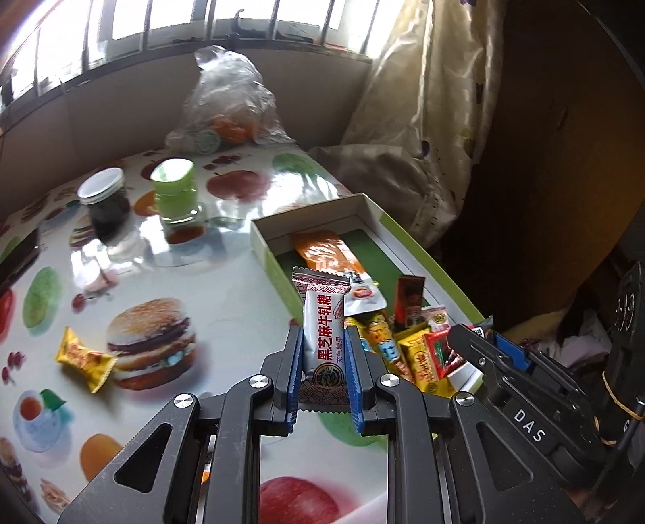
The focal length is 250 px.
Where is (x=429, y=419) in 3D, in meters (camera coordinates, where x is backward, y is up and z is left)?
(-0.063, -0.047, -0.035)

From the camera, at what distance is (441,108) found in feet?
1.454

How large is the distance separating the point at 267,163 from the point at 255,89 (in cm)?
13.3

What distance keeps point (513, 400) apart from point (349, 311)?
0.452 feet

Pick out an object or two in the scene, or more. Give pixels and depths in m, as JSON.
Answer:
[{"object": "white candy bar", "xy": [323, 335], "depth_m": 0.112}]

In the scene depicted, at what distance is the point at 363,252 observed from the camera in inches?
10.93

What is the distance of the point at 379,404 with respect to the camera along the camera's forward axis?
0.239 ft

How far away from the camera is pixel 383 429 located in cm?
6.7

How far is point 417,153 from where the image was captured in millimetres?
550

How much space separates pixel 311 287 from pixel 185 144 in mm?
408

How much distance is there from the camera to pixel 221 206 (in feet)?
0.964

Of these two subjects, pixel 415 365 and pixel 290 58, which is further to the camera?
pixel 290 58

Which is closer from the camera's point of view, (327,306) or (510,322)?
(327,306)

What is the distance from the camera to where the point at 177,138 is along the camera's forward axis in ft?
1.134

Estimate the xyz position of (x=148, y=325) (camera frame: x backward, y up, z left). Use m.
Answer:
(-0.179, -0.049, 0.153)

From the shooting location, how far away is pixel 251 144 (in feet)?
1.381

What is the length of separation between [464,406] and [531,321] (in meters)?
0.924
